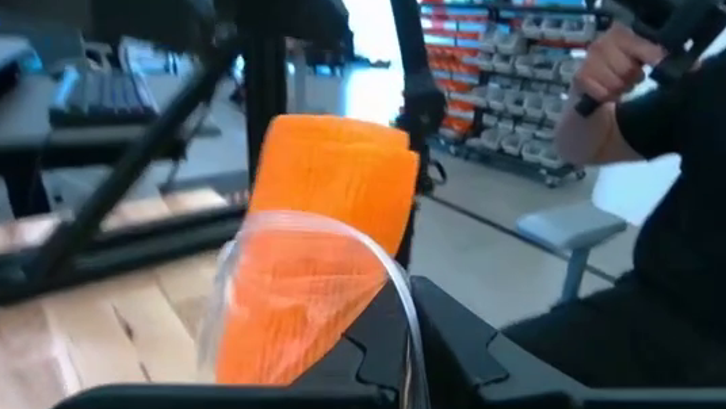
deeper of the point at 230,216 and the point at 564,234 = point at 564,234
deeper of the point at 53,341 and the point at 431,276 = point at 431,276
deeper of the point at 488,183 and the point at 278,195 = point at 488,183
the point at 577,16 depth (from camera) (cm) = 299.1
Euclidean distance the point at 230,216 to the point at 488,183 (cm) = 290.0
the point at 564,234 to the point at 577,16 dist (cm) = 290.0
